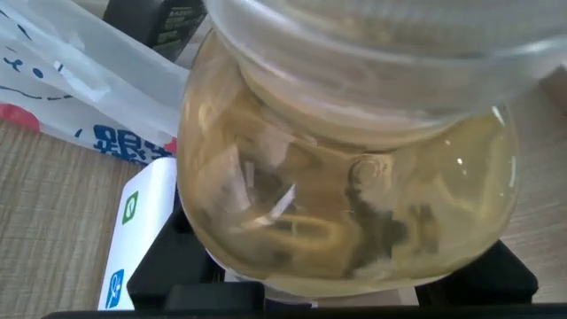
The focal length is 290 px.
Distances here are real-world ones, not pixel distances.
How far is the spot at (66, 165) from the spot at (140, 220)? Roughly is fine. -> 7 cm
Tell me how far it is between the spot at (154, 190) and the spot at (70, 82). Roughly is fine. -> 8 cm
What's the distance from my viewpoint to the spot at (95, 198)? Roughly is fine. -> 17 cm
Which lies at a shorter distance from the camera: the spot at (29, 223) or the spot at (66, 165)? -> the spot at (29, 223)
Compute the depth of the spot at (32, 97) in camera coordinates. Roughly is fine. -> 17 cm
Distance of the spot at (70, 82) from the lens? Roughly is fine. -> 17 cm
